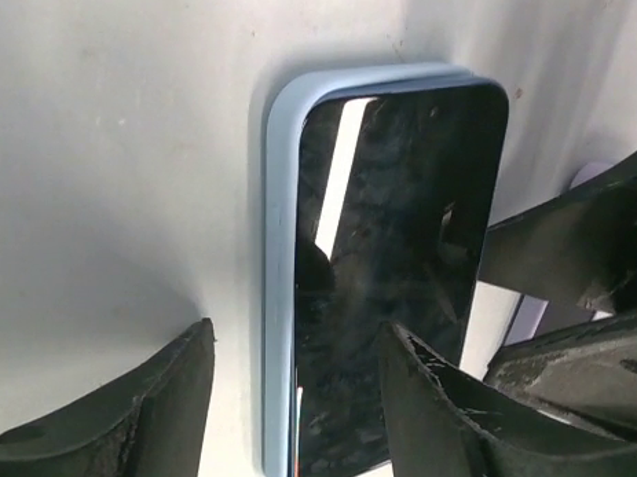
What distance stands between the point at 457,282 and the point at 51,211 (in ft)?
0.424

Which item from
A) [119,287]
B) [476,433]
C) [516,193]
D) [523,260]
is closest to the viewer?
[476,433]

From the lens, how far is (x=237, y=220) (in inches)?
5.54

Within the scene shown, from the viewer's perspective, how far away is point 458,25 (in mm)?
168

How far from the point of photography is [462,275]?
18.6cm

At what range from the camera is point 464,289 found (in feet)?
0.622

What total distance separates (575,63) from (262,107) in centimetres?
15.1

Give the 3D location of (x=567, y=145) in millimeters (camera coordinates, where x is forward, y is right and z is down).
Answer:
(242, 109, -41)

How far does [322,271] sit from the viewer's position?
14.7 cm

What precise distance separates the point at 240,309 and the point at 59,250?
0.179 ft

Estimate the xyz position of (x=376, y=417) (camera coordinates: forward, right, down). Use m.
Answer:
(0.189, 0.021, 0.064)

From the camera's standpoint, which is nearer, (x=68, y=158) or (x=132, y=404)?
(x=132, y=404)

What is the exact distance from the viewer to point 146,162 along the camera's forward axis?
4.69 inches

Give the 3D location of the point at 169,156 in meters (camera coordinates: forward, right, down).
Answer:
(0.122, -0.034, -0.019)

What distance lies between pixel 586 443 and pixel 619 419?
0.102 metres

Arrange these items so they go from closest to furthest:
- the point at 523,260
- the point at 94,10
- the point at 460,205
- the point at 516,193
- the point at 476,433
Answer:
the point at 476,433 < the point at 94,10 < the point at 460,205 < the point at 523,260 < the point at 516,193

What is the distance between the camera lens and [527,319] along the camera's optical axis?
27.2 centimetres

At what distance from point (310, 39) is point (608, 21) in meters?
0.154

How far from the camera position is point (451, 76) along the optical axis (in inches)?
6.12

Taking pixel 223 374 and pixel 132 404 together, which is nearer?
pixel 132 404

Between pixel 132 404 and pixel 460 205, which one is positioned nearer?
pixel 132 404

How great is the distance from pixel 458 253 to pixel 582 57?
0.107 meters

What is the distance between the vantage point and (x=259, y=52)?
0.419ft
